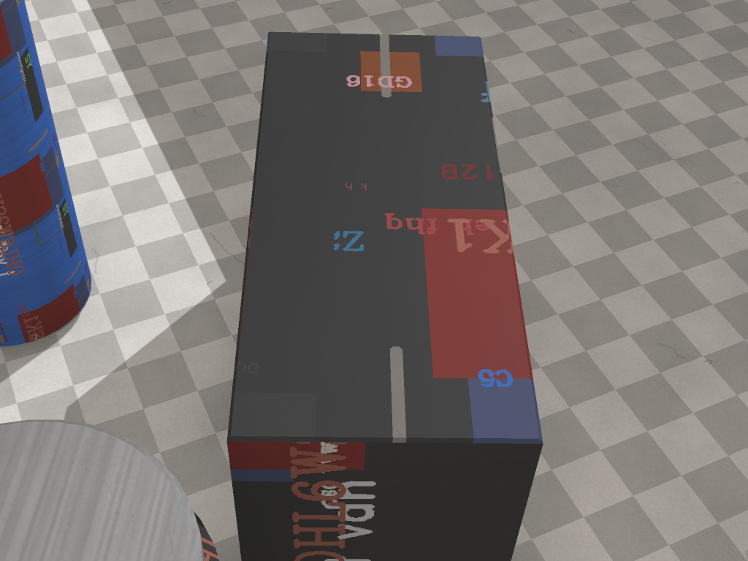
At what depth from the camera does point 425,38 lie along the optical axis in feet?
1.082

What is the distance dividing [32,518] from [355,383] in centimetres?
7.5

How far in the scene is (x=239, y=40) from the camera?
0.492 meters

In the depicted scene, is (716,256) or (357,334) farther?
(716,256)

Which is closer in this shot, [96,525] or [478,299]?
[96,525]

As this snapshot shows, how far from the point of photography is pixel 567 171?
0.434 m

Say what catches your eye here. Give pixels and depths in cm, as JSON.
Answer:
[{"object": "box", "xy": [380, 312], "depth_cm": 24.8}]

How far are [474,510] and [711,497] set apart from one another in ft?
0.385

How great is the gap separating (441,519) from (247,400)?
0.189ft

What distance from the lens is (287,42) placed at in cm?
32.5

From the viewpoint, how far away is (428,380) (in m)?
0.234

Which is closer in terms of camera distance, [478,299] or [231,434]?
[231,434]

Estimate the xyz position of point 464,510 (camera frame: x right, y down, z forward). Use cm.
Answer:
(2.2, 5.5, 24.4)

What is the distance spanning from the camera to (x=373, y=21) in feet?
1.665

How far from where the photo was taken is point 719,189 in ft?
1.408

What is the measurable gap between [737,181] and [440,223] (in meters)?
0.215

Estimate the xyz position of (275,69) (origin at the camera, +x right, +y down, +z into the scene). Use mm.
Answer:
(-30, -66, 315)

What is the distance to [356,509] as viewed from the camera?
0.243 metres
